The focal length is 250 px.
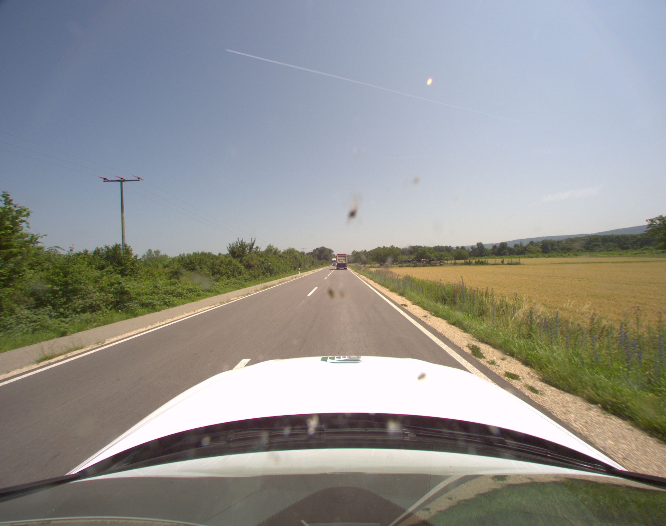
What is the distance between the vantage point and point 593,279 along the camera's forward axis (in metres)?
19.7

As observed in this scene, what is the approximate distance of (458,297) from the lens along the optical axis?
29.3ft

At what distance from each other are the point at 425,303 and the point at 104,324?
37.1 ft

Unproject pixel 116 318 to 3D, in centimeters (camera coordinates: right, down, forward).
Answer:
(-825, 209, 929)

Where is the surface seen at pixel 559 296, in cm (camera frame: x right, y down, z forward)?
(1102, 171, 1239)

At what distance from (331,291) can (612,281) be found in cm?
2066

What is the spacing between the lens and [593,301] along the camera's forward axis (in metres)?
10.7

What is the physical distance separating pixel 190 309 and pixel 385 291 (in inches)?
376

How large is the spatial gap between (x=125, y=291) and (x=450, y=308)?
515 inches

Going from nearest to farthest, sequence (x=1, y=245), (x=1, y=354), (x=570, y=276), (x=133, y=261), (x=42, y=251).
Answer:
(x=1, y=354)
(x=1, y=245)
(x=42, y=251)
(x=570, y=276)
(x=133, y=261)

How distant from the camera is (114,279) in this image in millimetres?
10535

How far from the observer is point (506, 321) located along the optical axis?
19.4ft

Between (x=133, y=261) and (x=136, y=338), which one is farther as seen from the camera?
(x=133, y=261)

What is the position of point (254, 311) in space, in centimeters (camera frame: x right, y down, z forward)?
(-286, 168, 856)

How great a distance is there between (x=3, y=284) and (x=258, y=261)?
20979 mm

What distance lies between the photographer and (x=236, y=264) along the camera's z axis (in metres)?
23.5

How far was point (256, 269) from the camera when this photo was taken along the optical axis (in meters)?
27.7

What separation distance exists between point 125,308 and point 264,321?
292 inches

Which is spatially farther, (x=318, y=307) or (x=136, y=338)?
(x=318, y=307)

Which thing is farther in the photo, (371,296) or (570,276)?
(570,276)

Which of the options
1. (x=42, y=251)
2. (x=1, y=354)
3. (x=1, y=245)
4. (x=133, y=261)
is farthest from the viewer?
(x=133, y=261)

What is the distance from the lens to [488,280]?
2159 centimetres

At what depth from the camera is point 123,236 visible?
26582 millimetres
